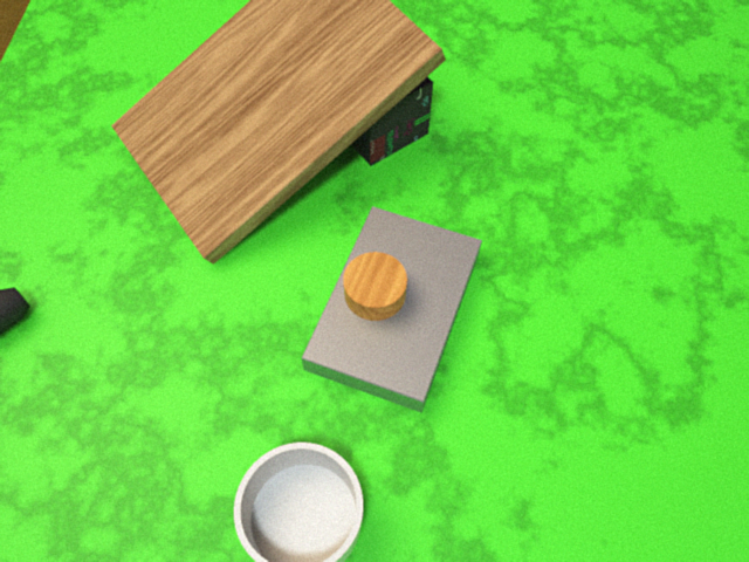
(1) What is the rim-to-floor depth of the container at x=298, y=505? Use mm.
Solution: 23 millimetres
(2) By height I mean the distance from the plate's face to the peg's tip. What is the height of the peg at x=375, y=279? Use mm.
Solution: 15 millimetres
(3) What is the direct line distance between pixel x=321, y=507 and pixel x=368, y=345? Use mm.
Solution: 78 millimetres
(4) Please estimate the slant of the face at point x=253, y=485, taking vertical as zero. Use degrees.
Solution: 2°
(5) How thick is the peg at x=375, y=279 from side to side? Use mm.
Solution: 31 millimetres
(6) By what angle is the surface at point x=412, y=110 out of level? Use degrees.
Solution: 90°
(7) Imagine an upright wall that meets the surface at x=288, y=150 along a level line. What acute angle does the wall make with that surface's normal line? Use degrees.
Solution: 21°
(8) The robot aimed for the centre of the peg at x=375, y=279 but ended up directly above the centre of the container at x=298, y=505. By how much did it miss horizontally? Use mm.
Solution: 113 millimetres
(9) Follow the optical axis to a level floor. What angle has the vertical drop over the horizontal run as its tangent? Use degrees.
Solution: 60°
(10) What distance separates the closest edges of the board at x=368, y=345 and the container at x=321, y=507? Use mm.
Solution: 40 millimetres
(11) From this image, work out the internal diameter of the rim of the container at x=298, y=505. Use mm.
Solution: 48 millimetres
